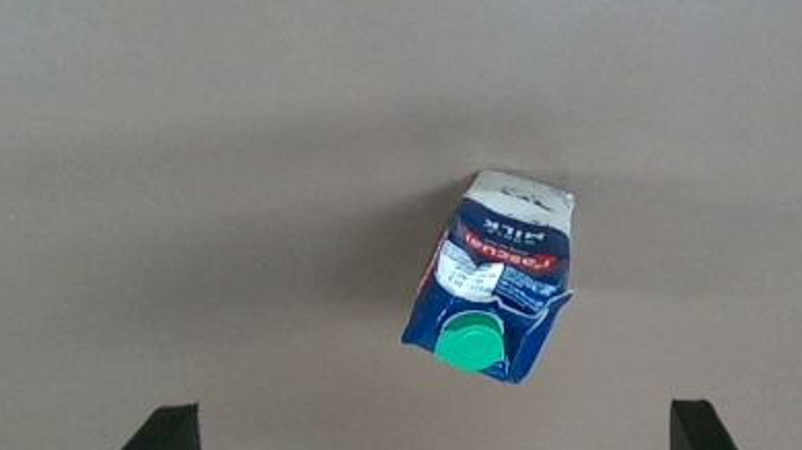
fingertip-to-green cap at [471, 344] lateral offset (mm):
right by 5
tool tip to the green cap at [471, 344] along axis (mm):
230
